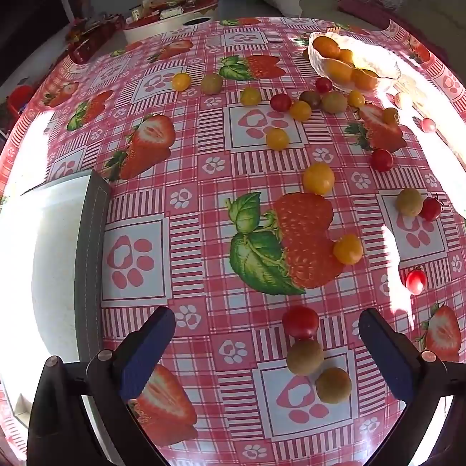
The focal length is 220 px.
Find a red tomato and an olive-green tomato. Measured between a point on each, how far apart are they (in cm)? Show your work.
Red tomato: pixel (300, 322), depth: about 13.1 cm
Olive-green tomato: pixel (305, 357), depth: about 12.4 cm
Offset across the image: about 2.2 cm
Depth offset = 13.1 - 12.4 = 0.7 cm
Total distance = sqrt(offset across the image^2 + depth offset^2) = sqrt(2.2^2 + 0.7^2) = 2.3 cm
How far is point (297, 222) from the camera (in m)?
0.165
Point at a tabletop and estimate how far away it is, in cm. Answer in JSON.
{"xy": [206, 201], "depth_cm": 16.8}
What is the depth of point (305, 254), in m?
0.159
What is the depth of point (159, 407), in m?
0.124
